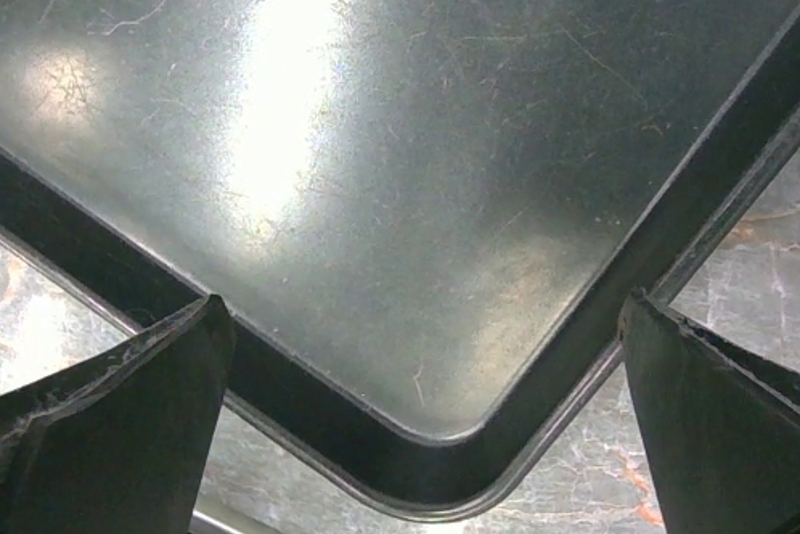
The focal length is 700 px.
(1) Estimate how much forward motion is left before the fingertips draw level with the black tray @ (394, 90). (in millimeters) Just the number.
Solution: 86
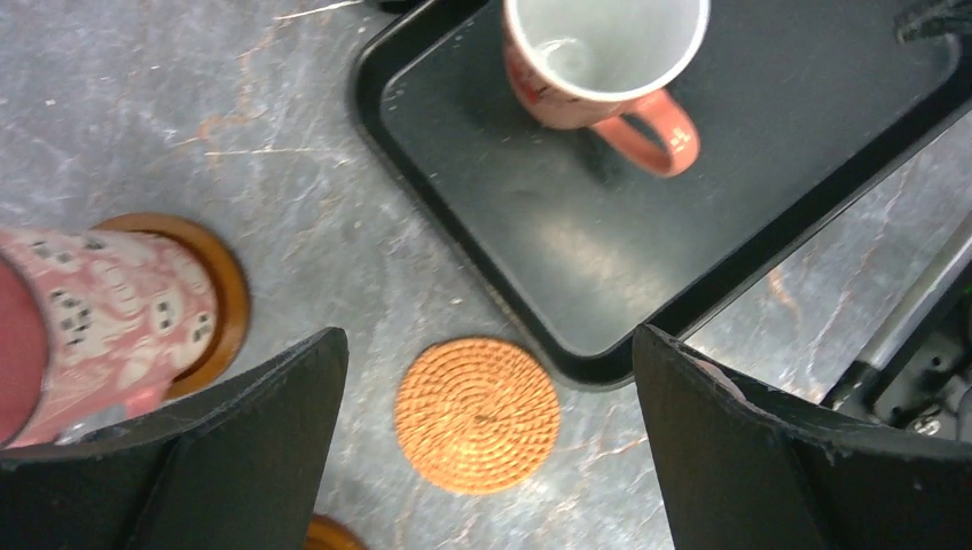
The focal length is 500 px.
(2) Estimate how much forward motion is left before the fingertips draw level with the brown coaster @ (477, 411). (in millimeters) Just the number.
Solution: 47
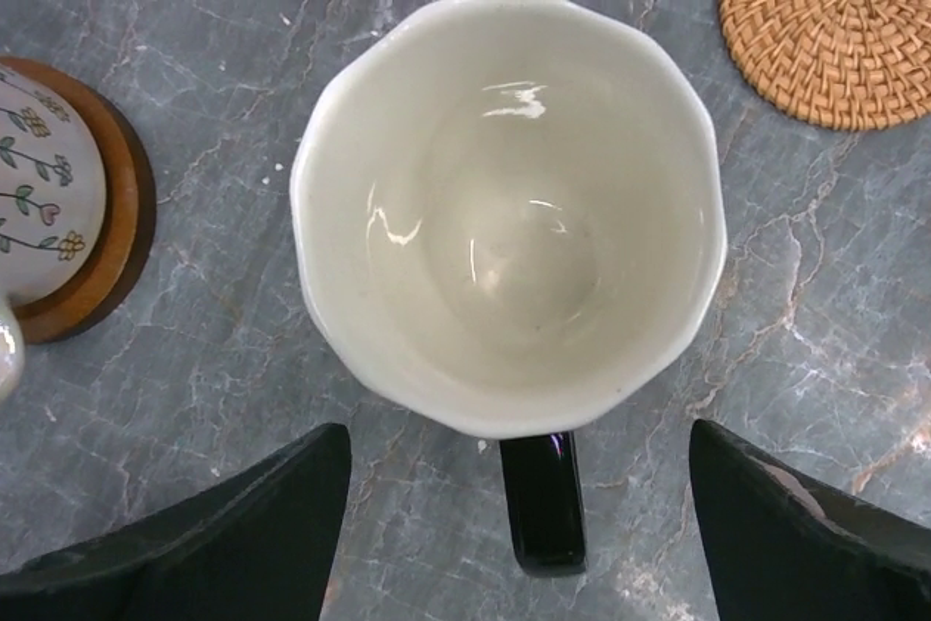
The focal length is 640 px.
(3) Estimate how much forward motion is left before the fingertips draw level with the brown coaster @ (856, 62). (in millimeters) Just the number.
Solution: 141
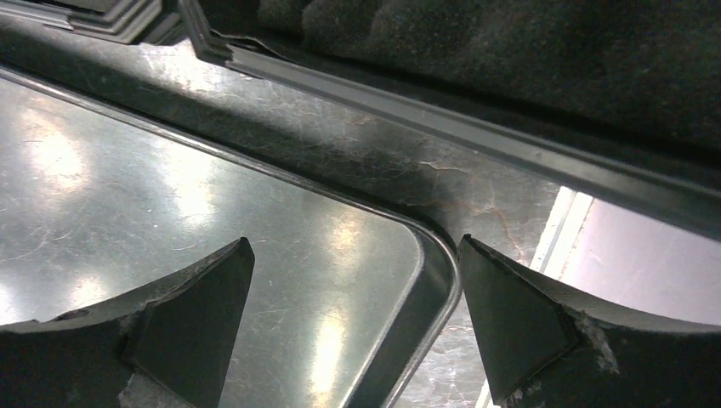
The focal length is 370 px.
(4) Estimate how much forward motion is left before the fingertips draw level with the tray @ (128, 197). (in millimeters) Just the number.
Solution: 38
